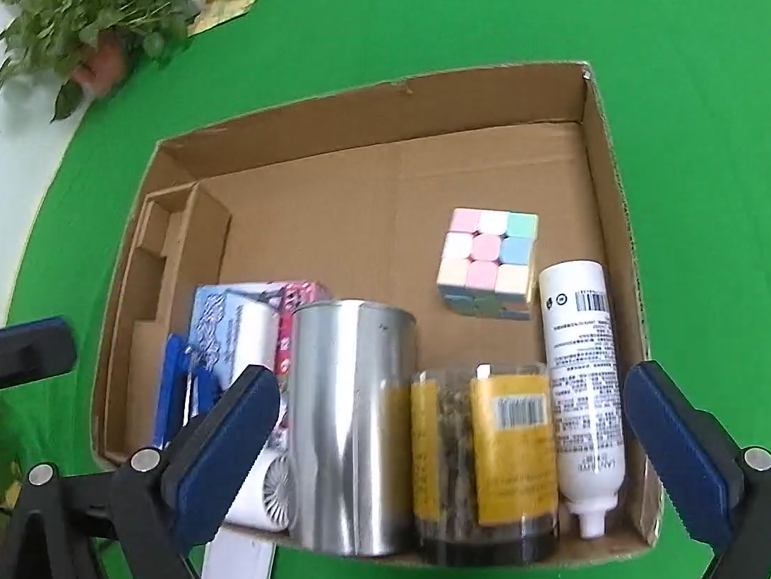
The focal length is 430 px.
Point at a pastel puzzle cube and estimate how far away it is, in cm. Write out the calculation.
Position in the image: (485, 275)
Edge pixels: (441, 259), (533, 267)
Size in the image = sqrt((533 - 441)**2 + (267 - 259)**2) = 92 px
Actual size ~ 6.0 cm
Depth = focal length * actual size / size in the image = 430 * 6.0 / 92 = 28.0 cm
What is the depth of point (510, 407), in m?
0.213
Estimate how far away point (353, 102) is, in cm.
37.1
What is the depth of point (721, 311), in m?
0.284
